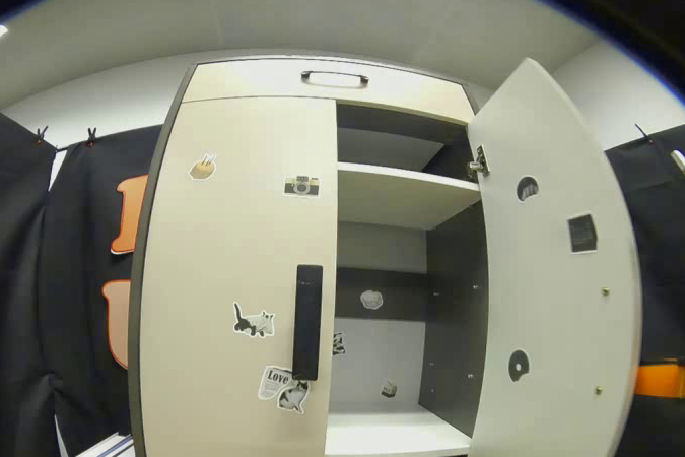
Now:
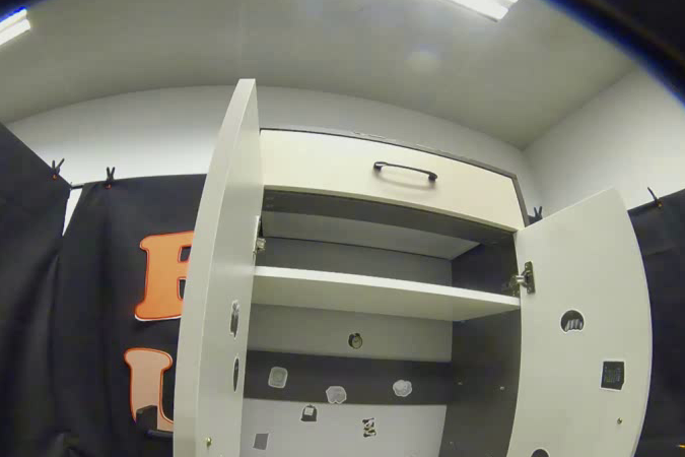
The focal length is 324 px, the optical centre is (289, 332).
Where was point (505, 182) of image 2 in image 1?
[453, 87]
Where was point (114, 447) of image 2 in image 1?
[97, 388]
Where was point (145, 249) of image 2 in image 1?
[121, 191]
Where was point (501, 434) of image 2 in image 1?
[478, 342]
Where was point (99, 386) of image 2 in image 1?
[82, 327]
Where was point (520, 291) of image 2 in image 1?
[477, 177]
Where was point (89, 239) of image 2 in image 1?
[73, 191]
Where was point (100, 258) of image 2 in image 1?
[83, 207]
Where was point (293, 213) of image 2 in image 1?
hidden
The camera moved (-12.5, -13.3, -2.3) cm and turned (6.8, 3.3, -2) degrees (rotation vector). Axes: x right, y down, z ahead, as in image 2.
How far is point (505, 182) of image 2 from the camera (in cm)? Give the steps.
In image 1: (453, 87)
Lens distortion: too large to triangulate
Estimated depth ≈ 48.3 cm
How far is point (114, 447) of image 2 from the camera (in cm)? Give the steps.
In image 1: (97, 388)
Lens distortion: too large to triangulate
Estimated depth ≈ 87.2 cm
